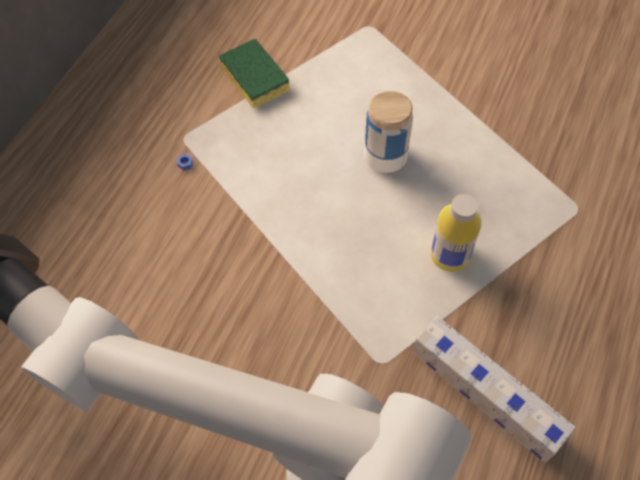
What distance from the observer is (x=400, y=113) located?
0.93 m

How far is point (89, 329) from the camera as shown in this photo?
681mm

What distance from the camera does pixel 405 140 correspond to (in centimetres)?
96.1

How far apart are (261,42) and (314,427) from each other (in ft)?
2.37

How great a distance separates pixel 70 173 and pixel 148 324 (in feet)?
0.87

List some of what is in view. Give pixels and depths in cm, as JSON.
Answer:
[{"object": "box", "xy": [493, 390], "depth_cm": 81.9}, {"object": "sponge", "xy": [254, 73], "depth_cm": 107.7}]

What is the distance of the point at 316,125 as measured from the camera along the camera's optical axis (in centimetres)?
106.0

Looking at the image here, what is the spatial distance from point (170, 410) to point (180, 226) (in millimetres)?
382

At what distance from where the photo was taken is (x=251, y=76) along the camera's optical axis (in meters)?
1.07

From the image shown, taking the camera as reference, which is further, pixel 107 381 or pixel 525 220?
pixel 525 220

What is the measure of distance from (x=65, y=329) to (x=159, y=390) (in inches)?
4.52

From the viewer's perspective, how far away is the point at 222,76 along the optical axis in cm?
111.0

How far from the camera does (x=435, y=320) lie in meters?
0.86

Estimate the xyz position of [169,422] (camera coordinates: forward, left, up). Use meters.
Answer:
(0.853, 0.175, -0.212)

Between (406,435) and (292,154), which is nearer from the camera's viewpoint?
(406,435)

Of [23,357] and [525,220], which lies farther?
[525,220]

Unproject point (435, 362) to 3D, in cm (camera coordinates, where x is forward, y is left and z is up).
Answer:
(85.7, -13.5, -14.3)

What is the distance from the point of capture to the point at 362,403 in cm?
63.4
